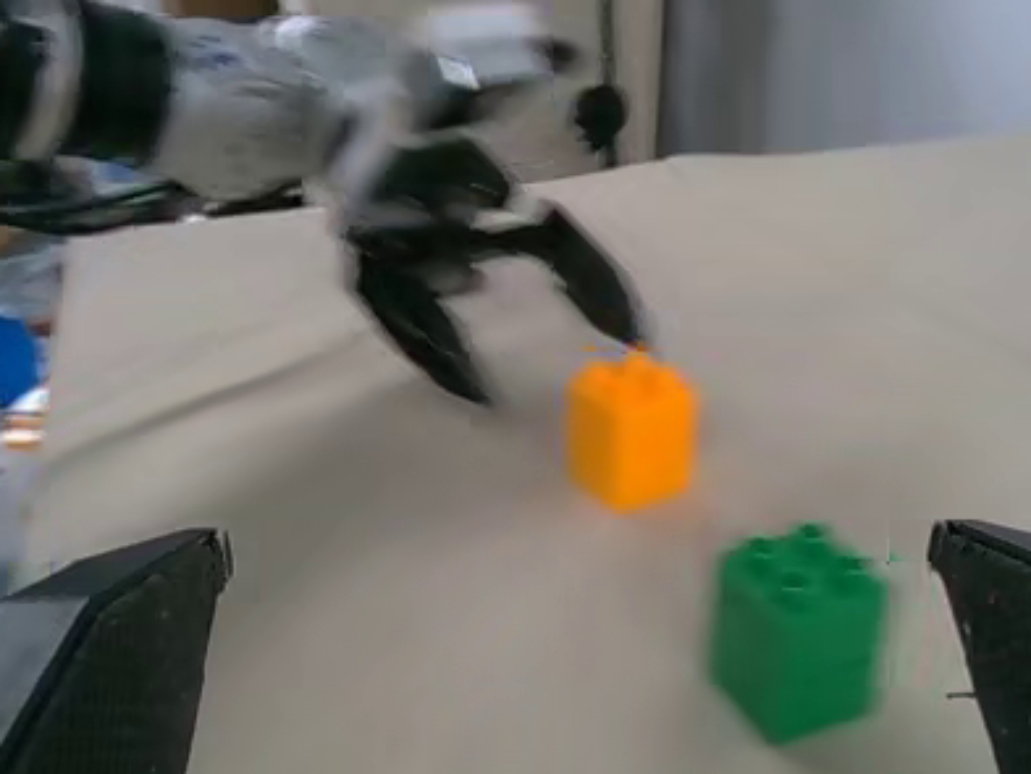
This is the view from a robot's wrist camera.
How wide is the orange-yellow cube near (633, 426), for grasping purposes? Use centimeters. -> 4.1 cm
how far away is the orange-yellow cube near (633, 426) from the camera in this shot
Use centimeters. -> 32.4 cm
